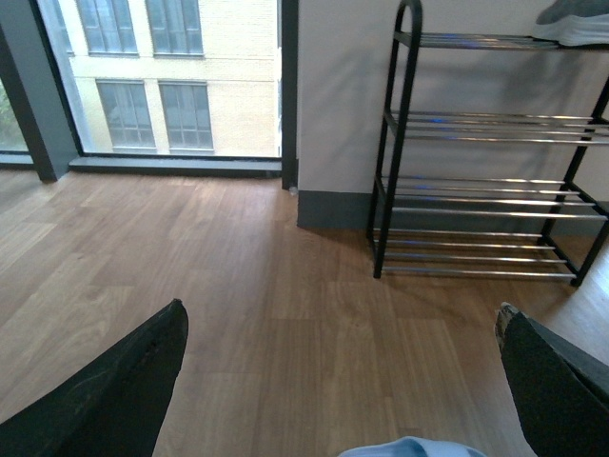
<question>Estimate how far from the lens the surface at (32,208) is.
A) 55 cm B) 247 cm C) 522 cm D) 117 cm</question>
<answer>D</answer>
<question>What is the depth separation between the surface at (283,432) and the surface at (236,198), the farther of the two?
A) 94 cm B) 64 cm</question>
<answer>B</answer>
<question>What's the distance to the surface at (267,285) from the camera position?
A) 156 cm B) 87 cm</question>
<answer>B</answer>
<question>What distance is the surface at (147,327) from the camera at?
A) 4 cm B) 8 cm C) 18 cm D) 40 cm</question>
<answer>B</answer>
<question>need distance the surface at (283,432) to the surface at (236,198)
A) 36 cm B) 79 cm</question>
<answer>B</answer>
